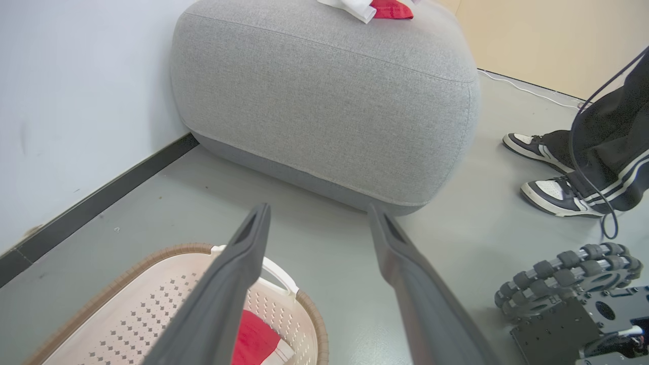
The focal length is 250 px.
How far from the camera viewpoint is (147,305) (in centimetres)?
27.9

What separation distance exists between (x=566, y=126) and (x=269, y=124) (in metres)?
1.624

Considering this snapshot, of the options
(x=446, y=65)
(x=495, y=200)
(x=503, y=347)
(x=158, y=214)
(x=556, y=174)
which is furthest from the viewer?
(x=556, y=174)

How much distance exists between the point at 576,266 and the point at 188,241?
605 millimetres

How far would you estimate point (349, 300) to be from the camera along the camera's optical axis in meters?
0.421

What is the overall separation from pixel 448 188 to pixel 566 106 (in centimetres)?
158.9

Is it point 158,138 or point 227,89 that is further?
point 158,138

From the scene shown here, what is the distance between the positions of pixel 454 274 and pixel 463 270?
0.089ft

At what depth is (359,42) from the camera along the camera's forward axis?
13.81 inches

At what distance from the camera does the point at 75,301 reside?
0.358 meters

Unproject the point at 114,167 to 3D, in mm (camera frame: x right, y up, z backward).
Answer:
(-411, 20, -478)

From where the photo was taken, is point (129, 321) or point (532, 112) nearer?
point (129, 321)

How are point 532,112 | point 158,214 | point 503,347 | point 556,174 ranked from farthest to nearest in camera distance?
1. point 532,112
2. point 556,174
3. point 158,214
4. point 503,347

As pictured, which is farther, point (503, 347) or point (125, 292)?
point (503, 347)

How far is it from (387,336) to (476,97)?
389 mm

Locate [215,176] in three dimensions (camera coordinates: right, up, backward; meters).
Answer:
(-0.260, 0.001, -0.599)

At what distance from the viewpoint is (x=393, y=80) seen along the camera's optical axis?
1.117ft

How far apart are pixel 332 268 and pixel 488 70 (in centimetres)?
213.1

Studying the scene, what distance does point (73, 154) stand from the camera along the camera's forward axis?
0.399 metres

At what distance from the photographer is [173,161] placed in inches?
24.19

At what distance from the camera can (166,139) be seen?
573 millimetres

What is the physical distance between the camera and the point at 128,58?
424mm

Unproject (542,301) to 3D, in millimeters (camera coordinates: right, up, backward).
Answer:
(299, -170, -325)
